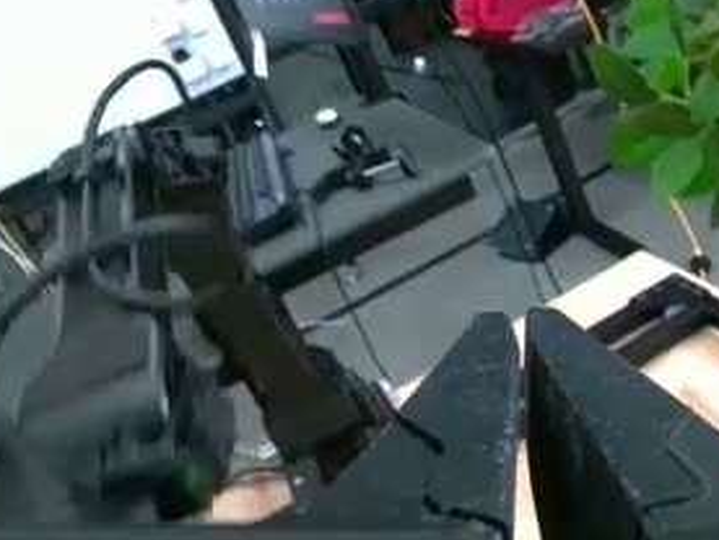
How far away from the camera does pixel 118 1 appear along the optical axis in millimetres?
3261

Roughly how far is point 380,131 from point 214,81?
223.2 centimetres

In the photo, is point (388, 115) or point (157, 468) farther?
point (388, 115)

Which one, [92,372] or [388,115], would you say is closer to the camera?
[92,372]

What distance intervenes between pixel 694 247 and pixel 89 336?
254.6 centimetres

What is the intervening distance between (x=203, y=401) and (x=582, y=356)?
0.986 ft

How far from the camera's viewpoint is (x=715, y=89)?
1.106 ft

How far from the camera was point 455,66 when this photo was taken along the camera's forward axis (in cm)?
367.4

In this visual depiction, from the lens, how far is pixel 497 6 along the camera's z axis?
285.1 centimetres

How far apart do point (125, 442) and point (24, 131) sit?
3279 mm

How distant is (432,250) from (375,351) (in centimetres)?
70.2

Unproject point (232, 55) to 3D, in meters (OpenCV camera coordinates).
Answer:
(-0.505, -0.866, 3.392)

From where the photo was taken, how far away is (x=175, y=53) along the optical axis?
3347 millimetres

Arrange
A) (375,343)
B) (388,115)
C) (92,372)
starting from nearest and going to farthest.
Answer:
(92,372) → (388,115) → (375,343)

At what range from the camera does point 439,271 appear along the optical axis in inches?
130.84

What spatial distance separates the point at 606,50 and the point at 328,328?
2931mm

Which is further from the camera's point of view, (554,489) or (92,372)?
(92,372)

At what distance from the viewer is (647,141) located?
36.0 cm

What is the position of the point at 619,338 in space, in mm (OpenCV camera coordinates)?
(260, 68, 827)

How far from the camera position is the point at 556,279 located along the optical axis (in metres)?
2.874

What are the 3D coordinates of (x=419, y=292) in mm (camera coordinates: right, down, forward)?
(237, 80, 3239)

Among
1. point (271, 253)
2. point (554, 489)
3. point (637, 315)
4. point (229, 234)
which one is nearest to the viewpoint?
point (554, 489)

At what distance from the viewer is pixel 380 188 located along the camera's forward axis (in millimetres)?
1107
